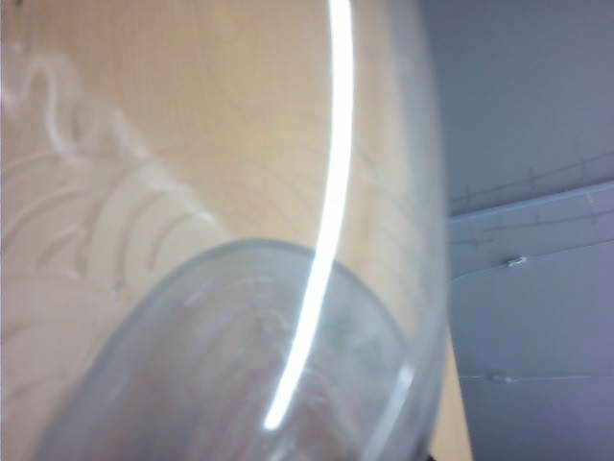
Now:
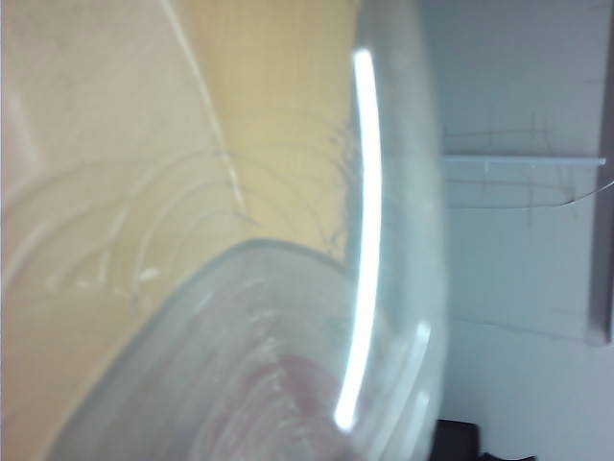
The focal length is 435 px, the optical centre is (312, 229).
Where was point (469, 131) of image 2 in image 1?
[556, 167]
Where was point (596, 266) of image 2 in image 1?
out of view
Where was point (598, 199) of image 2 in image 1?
out of view
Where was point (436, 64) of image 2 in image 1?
[499, 114]
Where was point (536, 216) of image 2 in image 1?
out of view
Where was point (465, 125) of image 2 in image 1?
[550, 162]
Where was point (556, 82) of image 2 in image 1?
out of view
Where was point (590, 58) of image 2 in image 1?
out of view
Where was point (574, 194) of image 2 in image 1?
out of view
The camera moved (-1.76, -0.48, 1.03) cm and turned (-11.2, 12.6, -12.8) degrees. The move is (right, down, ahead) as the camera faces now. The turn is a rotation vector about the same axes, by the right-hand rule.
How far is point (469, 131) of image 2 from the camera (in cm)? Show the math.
Match in image 1: (556, 167)
Lens distortion: small
Without the rotation = (556, 167) rotated by (11.2, -12.6, 12.8) degrees = (465, 131)
Shift in x = 465 − 469 = -4 px, too small to triangulate
Depth by eye ≈ 171.6 cm
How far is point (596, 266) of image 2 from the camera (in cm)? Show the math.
Match in image 1: out of view, so can't triangulate
Depth by eye ≈ 160.0 cm
